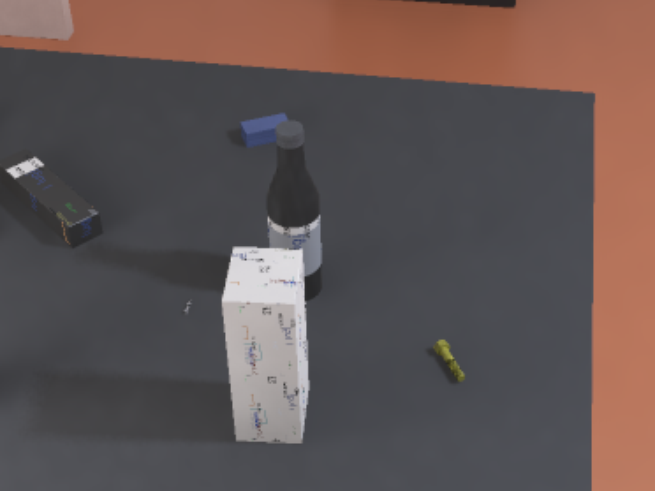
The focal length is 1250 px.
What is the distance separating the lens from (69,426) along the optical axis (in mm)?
1346

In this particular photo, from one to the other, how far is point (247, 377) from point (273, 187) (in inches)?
9.52

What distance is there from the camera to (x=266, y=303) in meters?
1.191

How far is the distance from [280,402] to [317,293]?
24.0 cm

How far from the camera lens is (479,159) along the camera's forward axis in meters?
1.694

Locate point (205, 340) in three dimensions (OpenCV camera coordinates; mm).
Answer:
(-140, 109, 1440)

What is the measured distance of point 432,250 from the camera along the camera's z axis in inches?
61.07

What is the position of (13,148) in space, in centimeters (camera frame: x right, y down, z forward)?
(-43.2, -13.3, 173.4)

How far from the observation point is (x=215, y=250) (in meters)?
1.560

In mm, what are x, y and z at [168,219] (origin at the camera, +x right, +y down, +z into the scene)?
(-204, -34, 1610)

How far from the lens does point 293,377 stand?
125.4 centimetres

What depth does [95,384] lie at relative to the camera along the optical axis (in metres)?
1.392

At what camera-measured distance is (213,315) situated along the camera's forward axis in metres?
1.471

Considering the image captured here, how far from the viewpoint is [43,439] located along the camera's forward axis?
4.375ft
